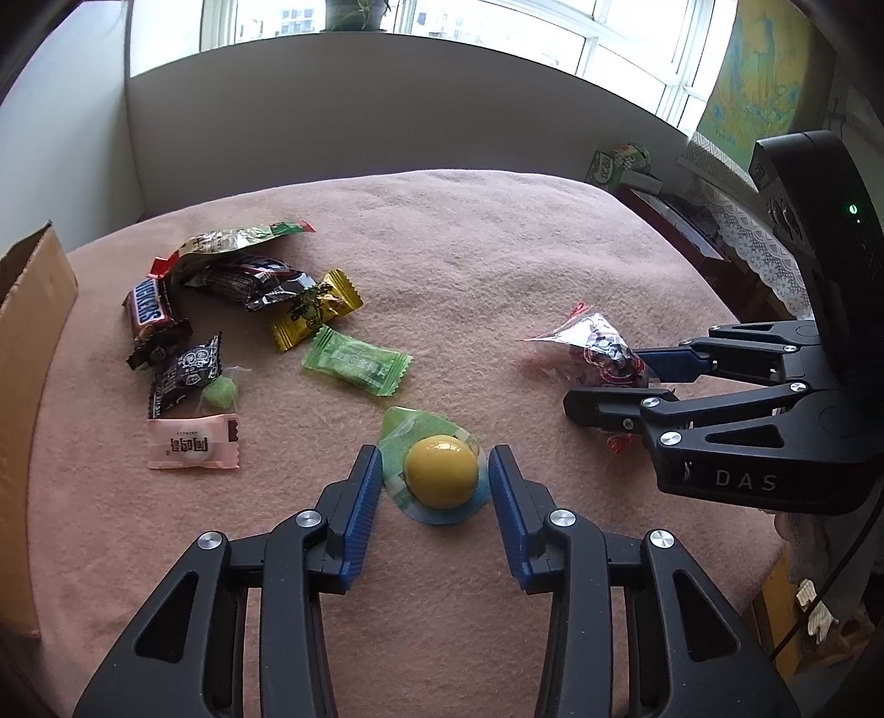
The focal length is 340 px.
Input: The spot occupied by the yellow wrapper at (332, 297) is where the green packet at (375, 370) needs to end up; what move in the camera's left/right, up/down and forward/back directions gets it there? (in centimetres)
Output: 2.5 cm left, 3.6 cm up, 1.5 cm forward
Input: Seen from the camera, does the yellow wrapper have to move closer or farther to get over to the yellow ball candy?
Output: closer
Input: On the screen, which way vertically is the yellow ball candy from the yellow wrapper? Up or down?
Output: down
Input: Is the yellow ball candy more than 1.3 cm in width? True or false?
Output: true
